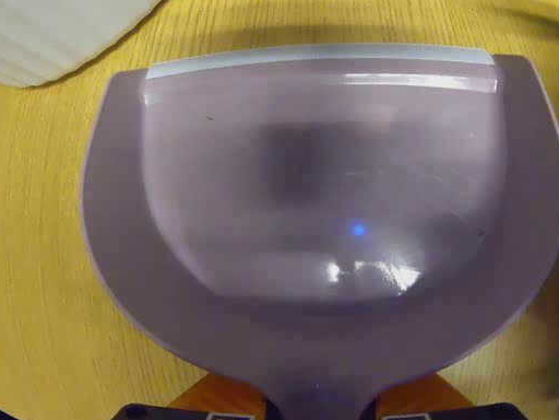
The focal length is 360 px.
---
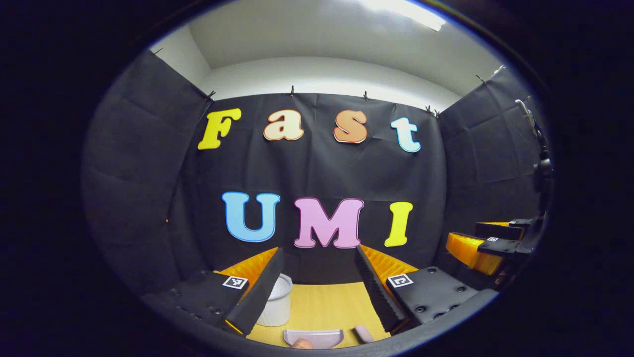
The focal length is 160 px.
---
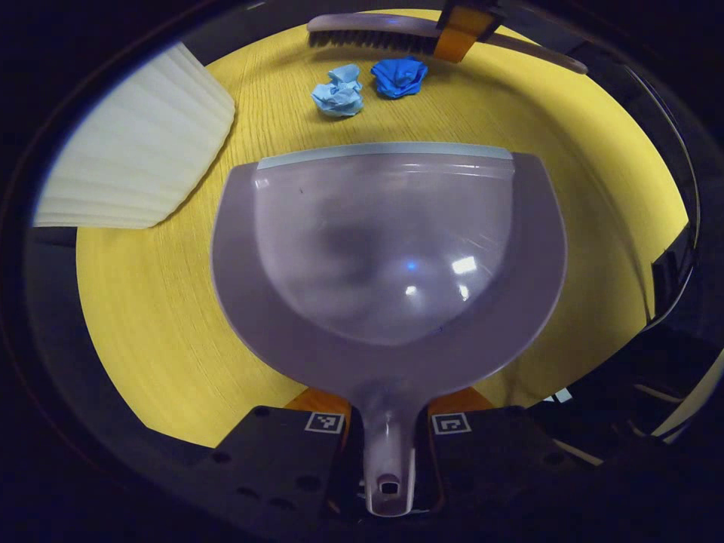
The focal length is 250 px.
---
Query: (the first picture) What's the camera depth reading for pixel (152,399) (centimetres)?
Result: about 13.9 centimeters
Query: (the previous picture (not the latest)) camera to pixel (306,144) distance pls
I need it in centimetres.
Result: about 58.2 centimeters
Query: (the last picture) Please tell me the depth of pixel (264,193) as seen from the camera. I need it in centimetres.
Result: about 15.3 centimeters
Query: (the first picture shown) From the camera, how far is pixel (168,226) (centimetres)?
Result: about 14.8 centimeters
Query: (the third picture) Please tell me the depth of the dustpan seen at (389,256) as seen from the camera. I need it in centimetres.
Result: about 14.6 centimeters
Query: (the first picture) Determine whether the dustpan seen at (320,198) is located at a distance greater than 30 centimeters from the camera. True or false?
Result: false
